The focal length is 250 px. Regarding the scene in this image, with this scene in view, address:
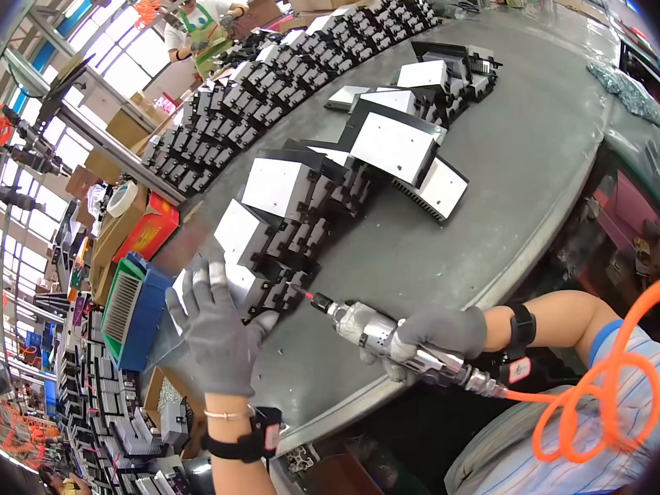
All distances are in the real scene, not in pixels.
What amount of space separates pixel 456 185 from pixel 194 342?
368mm

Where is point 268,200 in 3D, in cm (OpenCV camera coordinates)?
(-7.0, -5.4, 28.2)

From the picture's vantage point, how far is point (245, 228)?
304 mm

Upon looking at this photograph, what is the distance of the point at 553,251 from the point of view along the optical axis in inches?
26.60

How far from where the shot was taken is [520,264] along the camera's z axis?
0.268 m

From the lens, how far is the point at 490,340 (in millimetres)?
204

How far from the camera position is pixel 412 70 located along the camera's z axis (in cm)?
34.7

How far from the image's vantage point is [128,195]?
488 millimetres

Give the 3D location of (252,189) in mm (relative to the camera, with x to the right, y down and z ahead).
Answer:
(-97, -73, 301)

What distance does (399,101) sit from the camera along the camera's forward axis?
290 mm

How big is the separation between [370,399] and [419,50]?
2.035 feet

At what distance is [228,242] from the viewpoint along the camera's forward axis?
0.314 meters

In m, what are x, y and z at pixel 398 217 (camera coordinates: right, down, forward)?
(0.100, -0.043, 0.357)

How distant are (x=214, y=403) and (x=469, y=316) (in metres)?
0.272

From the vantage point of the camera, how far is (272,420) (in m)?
0.245

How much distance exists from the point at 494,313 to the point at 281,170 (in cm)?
28.0

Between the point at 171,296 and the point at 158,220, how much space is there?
403 millimetres

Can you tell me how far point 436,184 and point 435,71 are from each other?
0.213 m
